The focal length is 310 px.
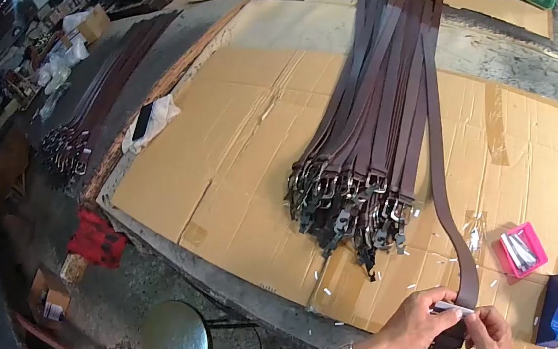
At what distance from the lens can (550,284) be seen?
420mm

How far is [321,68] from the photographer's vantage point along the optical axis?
38.03 inches

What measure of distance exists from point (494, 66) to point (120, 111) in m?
1.441

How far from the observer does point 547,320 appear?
1.262ft

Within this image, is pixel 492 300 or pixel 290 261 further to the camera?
pixel 290 261

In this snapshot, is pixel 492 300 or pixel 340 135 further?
pixel 340 135

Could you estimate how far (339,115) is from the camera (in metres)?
0.805

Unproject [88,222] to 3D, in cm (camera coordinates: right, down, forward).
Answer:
(-78.0, 17.1, 104.4)

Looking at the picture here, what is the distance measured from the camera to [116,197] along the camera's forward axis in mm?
954

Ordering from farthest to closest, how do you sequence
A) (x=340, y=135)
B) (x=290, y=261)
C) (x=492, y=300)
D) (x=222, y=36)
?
1. (x=222, y=36)
2. (x=340, y=135)
3. (x=290, y=261)
4. (x=492, y=300)

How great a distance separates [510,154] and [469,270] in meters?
0.424

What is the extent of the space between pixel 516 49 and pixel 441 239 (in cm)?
81.2

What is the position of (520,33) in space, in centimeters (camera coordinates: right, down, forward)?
(88.9, -57.8, 80.4)

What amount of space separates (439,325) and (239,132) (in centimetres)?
75.7

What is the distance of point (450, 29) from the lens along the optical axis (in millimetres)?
918

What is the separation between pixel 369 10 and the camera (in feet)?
3.432

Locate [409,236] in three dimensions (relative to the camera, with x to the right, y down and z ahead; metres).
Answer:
(0.279, 0.133, 0.604)

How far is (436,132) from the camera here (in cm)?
70.2

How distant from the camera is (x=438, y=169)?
650mm

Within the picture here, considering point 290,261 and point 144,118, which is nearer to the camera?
point 290,261

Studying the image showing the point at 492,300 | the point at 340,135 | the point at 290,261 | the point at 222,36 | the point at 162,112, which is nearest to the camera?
the point at 492,300

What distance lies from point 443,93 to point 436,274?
517mm

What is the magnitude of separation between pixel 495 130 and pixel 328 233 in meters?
0.518
